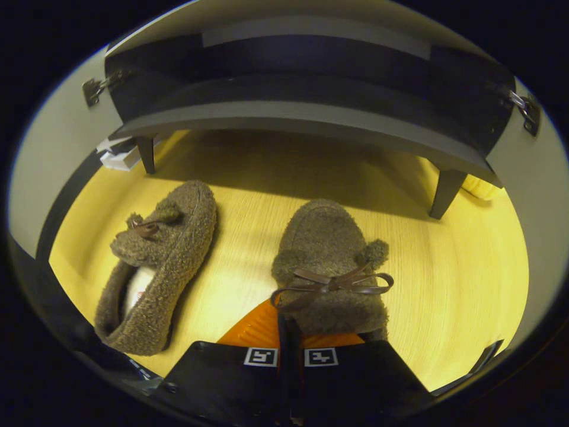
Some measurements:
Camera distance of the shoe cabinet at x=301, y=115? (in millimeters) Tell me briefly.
Approximately 132 mm.

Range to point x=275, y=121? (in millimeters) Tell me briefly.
Somewhere near 135 mm.

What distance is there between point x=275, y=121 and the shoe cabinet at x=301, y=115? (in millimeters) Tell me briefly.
Estimated: 21 mm.

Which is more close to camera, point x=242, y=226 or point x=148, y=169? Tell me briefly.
Point x=242, y=226 is nearer.

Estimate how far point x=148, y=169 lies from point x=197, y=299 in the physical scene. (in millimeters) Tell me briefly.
Close to 273 mm.

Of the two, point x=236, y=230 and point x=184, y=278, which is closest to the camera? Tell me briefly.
Should be point x=184, y=278.

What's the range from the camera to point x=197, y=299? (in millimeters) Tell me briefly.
Depth: 157 mm.

